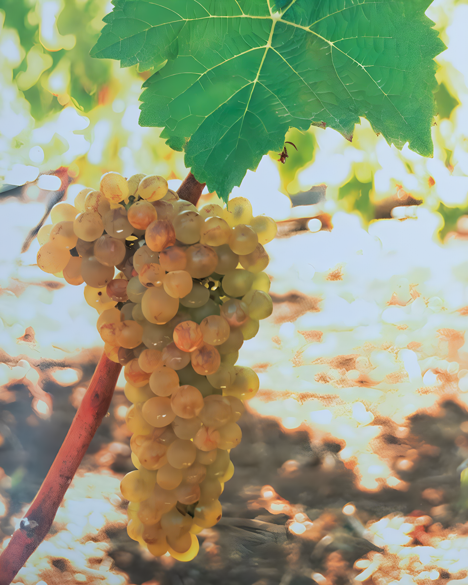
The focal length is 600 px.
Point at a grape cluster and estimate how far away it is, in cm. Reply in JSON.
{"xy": [169, 336], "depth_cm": 29.0}
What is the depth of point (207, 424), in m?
0.29
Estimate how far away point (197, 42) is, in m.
0.31
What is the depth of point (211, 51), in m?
0.31
